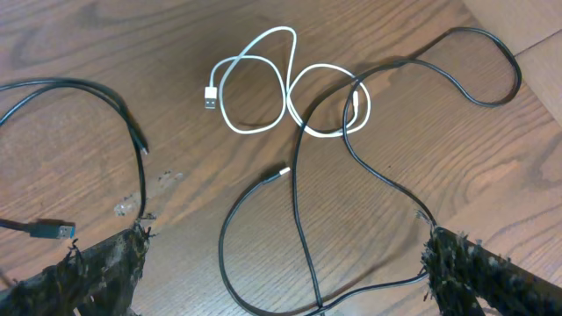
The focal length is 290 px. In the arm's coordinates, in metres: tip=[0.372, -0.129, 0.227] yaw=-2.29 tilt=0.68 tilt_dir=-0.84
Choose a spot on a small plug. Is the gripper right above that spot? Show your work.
Small plug: at (209, 90)
Spot straight below the gripper: (258, 238)
Error right in the image ≈ -0.063 m
Error up in the image ≈ 0.172 m
Image right, in the arm's axes = (cos(yaw), sin(yaw)) = (cos(-2.29), sin(-2.29)) = (-0.659, -0.752)
Image up, in the arm's axes = (-sin(yaw), cos(yaw)) = (0.752, -0.659)
Move = error right × image right + error up × image up = -0.063 × (-0.659, -0.752) + 0.172 × (0.752, -0.659) = (0.171, -0.066) m
Target = tip + move = (0.372, -0.129) + (0.171, -0.066) = (0.543, -0.195) m
Distance to move = √(0.171² + (-0.066)²) = 0.183 m
Lined up (within 0.02 m)? 0.183 ≥ 0.02, so no
